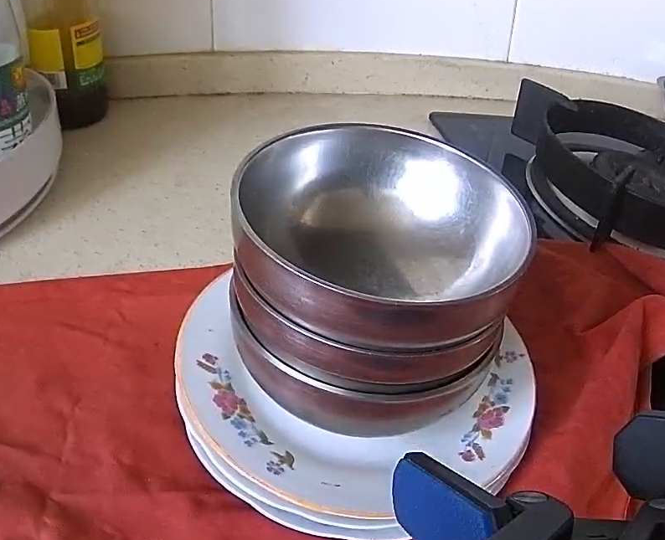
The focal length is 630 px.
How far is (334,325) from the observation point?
179 mm

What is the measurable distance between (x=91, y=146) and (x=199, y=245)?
0.621ft

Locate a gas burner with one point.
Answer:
[632,182]

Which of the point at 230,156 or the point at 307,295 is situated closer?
the point at 307,295

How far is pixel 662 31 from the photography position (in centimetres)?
71.0

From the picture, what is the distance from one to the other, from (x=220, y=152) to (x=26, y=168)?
173 mm

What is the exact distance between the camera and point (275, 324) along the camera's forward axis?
19.3 cm

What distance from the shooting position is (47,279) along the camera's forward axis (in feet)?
1.123

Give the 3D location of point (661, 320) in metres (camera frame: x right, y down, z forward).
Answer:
(0.164, 0.021, 0.276)

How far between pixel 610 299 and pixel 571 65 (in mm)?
504

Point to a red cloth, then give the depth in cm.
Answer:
(64, 382), 26.7 cm

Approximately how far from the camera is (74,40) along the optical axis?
521 mm

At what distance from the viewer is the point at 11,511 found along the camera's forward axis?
20.4 cm

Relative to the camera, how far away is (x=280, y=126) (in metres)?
0.568

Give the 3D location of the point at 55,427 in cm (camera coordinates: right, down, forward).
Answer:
(-11.8, 6.8, 24.4)

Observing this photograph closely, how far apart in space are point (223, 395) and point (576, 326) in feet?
0.602

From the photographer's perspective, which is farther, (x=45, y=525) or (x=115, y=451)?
(x=115, y=451)

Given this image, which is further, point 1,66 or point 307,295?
point 1,66

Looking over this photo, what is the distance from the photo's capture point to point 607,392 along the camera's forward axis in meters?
0.249
